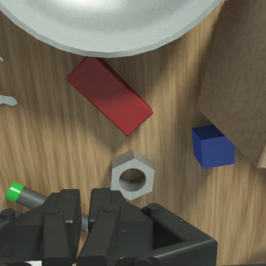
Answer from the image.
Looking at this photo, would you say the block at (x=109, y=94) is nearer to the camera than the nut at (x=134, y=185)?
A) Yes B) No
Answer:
A
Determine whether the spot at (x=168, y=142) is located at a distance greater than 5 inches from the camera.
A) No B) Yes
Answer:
B
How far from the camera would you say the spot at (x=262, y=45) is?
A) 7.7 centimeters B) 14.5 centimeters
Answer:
B
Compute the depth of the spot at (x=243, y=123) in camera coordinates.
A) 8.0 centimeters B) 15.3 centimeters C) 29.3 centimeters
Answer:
B
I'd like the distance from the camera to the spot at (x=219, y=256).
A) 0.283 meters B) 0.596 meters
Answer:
A
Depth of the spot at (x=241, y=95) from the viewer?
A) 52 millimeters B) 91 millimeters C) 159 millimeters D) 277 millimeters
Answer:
C
